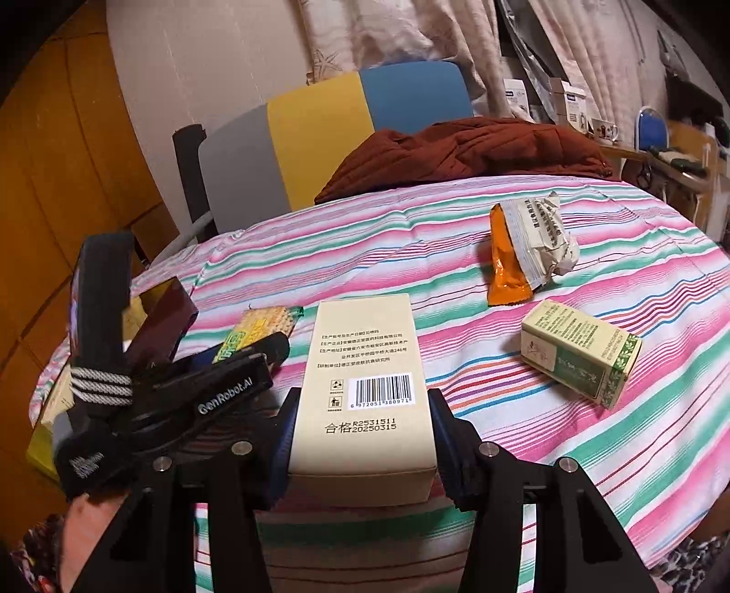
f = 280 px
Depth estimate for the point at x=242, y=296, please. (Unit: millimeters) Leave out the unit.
303
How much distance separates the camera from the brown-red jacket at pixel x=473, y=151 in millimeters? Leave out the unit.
409
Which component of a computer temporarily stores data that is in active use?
Random-access memory (RAM).
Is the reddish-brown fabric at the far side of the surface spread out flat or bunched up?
The reddish-brown fabric is bunched up.
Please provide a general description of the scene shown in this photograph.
The photograph shows an indoor setting with a surface covered by a striped cloth, on which several packaged items are placed. A black gripper is positioned around a beige box in the foreground. Behind the surface are a chair back with grey, yellow and blue panels, a bundle of reddish-brown fabric and patterned curtains.
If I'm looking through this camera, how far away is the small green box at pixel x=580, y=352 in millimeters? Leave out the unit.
108
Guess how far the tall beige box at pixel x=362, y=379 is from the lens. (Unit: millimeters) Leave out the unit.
108
